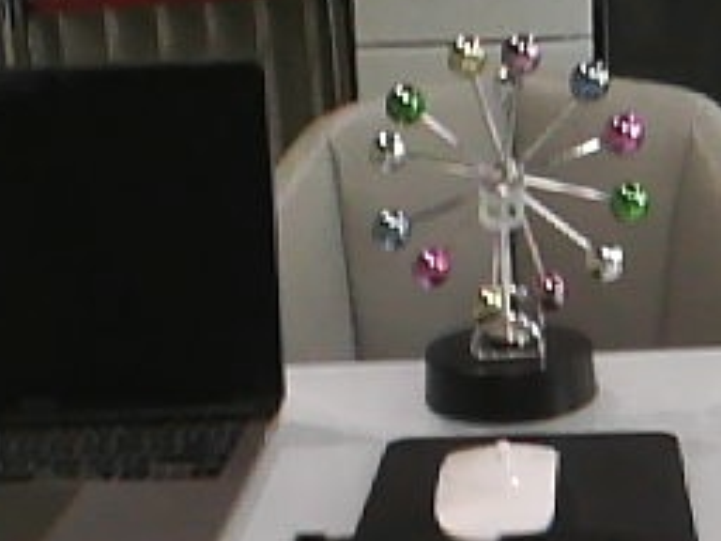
**I'd like the distance from the camera to the spot at (556, 111). Answer in a sentence.**
The depth is 109.6 cm.

**I'd like the distance from the camera to the spot at (187, 353). Answer in a sentence.**
The depth is 85.1 cm.

**I'd like the distance from the camera to the spot at (167, 105). Answer in a sentence.**
The depth is 83.5 cm.

